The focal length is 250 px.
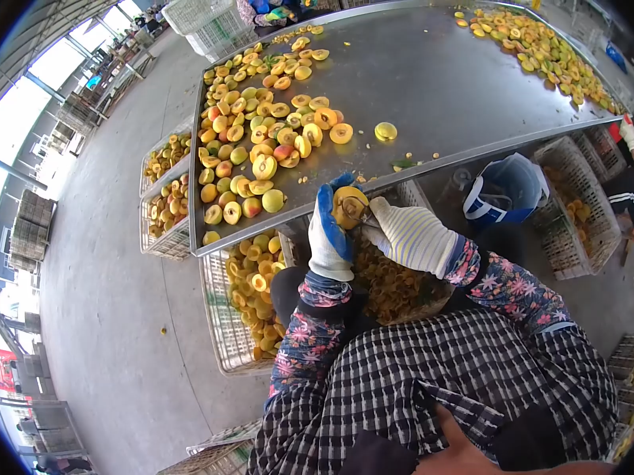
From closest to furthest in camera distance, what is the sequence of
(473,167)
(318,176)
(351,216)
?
(351,216)
(318,176)
(473,167)

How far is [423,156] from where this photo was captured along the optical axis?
0.593 metres

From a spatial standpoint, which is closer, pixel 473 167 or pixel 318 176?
pixel 318 176

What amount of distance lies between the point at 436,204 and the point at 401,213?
0.735 m

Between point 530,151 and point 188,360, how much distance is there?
1909mm

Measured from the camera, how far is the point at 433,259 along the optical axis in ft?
1.001

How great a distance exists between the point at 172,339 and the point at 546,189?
6.292 feet

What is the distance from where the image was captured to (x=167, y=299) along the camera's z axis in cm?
127.9

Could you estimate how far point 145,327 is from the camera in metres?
1.259

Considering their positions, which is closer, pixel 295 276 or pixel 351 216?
pixel 351 216

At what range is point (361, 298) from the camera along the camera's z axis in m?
0.878

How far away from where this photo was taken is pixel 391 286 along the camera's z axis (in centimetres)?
80.3

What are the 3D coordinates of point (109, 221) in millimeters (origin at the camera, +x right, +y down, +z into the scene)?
(-2275, -195, 1957)

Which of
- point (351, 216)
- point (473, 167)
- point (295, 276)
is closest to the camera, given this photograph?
point (351, 216)

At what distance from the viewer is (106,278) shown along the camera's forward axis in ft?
5.387

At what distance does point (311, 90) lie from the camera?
0.791 metres

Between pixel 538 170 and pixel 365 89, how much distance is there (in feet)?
2.168

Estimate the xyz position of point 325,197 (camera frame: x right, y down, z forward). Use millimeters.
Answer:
(11, -57, 343)

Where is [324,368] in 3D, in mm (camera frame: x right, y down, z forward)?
(12, 205, 346)

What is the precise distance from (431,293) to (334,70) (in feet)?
3.026

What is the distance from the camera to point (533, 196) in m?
0.627

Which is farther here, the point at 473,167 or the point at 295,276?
the point at 473,167

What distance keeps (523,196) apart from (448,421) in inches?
36.22
